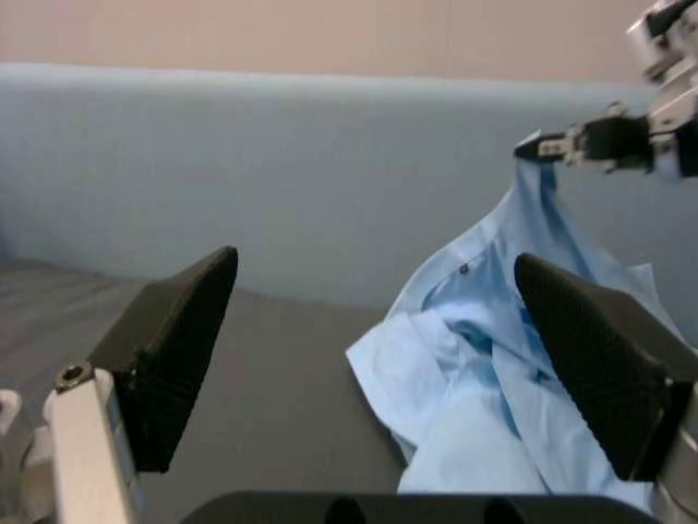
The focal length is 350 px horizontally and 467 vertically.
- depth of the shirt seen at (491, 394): 382 mm
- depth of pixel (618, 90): 677 mm
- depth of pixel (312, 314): 700 mm
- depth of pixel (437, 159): 710 mm
